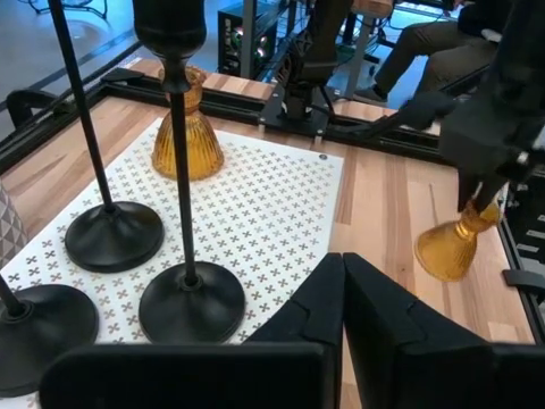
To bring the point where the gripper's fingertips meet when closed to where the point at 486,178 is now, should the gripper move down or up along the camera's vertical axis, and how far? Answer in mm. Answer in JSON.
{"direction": "up", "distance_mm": 46}

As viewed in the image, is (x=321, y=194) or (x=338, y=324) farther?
(x=321, y=194)

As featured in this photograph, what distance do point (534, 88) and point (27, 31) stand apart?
3743 mm

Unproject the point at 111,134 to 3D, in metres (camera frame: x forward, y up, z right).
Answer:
(0.718, 0.130, -0.297)

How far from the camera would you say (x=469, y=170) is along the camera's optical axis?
0.313 metres

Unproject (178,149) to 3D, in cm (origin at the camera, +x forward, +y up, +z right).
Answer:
(17.4, 2.5, -4.2)

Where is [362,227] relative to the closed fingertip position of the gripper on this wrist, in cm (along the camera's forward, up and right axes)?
(48.3, -1.8, 12.7)

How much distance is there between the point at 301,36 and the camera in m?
0.580

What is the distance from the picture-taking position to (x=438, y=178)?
732 millimetres

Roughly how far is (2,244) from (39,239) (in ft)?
0.435

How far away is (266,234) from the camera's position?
335 millimetres

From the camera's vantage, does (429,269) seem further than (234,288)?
Yes

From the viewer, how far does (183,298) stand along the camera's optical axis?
9.71 inches

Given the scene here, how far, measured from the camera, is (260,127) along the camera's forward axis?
75.1 centimetres

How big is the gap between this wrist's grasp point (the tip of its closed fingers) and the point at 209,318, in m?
0.160

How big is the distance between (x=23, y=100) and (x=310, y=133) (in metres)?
0.504

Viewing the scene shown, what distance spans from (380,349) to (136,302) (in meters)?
0.237

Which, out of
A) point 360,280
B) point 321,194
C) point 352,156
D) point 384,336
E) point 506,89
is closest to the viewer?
point 384,336

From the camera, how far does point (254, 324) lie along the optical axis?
10.34 inches

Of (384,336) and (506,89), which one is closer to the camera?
(384,336)

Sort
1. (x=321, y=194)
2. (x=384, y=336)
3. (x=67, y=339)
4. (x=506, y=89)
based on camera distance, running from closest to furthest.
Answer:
(x=384, y=336), (x=67, y=339), (x=506, y=89), (x=321, y=194)

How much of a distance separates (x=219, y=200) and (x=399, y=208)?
0.393 meters

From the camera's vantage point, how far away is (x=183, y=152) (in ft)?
0.574

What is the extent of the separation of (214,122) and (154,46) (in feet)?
2.174

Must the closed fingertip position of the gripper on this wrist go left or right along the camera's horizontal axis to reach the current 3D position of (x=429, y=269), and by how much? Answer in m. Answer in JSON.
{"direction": "right", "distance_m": 0.197}

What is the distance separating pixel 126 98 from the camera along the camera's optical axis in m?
0.827

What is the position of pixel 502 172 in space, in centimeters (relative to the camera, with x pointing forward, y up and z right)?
(32.5, 3.1, 21.6)
